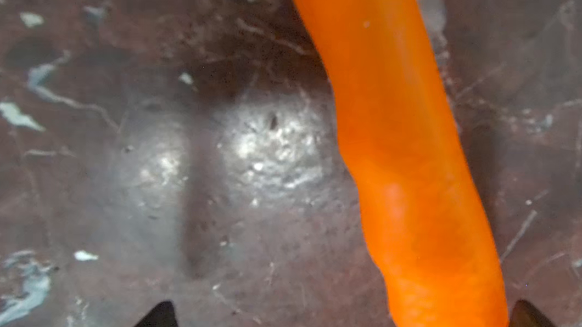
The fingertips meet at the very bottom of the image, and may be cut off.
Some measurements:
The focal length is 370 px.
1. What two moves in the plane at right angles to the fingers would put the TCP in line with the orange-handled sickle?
1.9 cm to the right and 2.8 cm up, then it's aligned.
